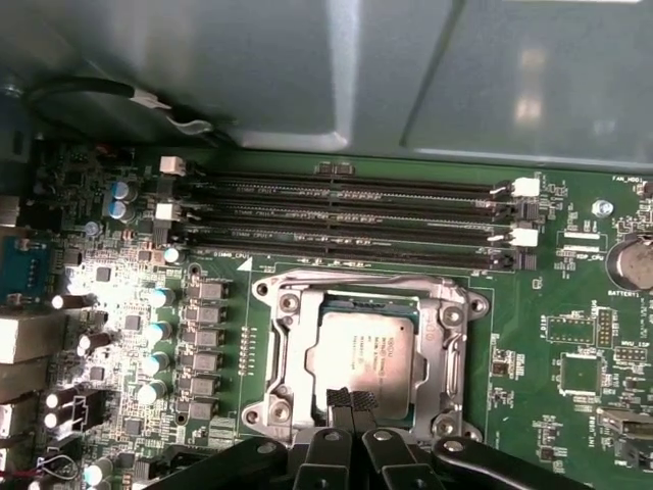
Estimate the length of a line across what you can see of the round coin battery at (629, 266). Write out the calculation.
Physical span ~ 2.3 cm
Endpoints: (629, 236), (629, 289)
Apparent span = 289 - 236 = 53 px
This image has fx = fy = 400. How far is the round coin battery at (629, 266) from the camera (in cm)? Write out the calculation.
Distance from the camera = focal length * physical span / apparent span = 400 * 2.3 / 53 = 17.4 cm
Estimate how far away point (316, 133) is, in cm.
17.4
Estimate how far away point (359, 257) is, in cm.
17.8
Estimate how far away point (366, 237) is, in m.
0.18
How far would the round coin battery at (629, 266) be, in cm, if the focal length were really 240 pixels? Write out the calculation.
Distance from the camera = focal length * physical span / apparent span = 240 * 2.3 / 53 = 10.4 cm
